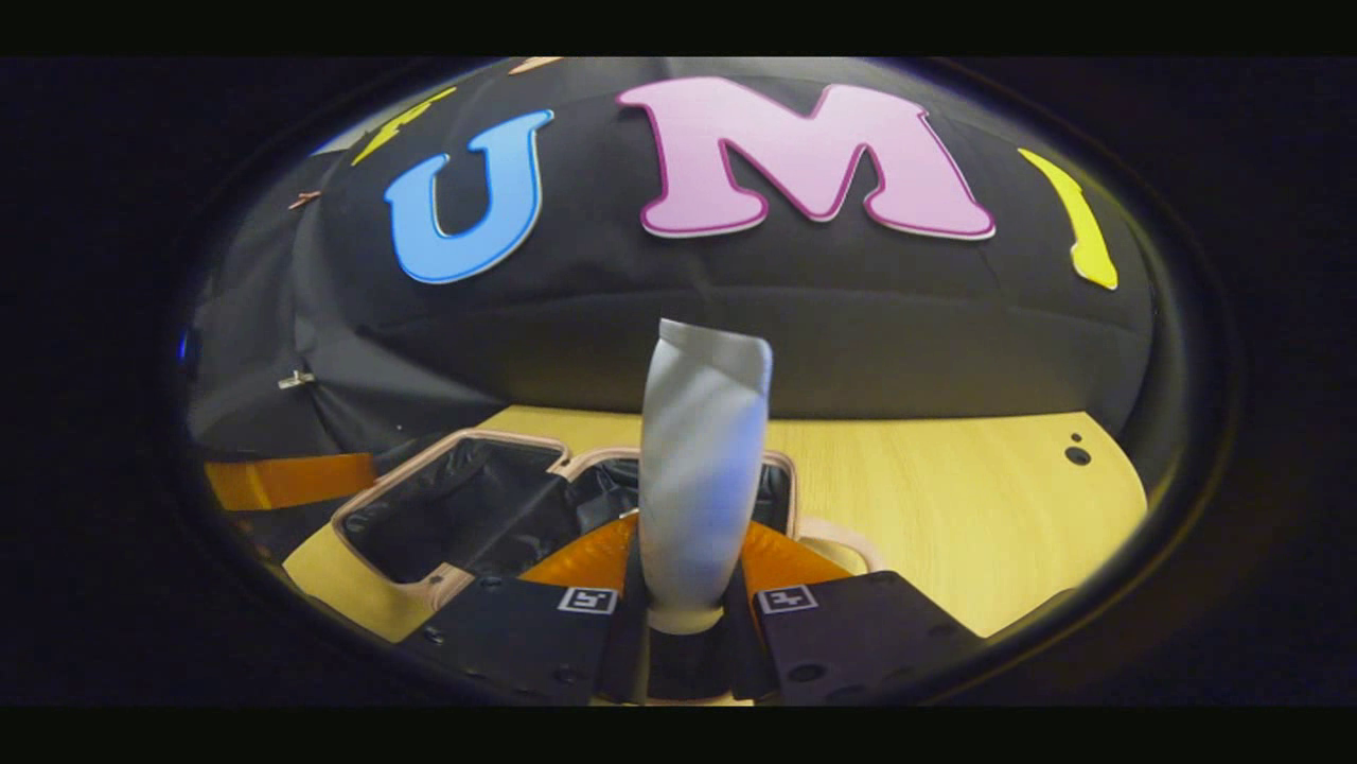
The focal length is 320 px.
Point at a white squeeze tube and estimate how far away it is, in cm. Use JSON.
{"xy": [704, 410], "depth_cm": 7.0}
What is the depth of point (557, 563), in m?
0.089
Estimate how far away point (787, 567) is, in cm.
8.8
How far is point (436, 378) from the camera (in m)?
0.448
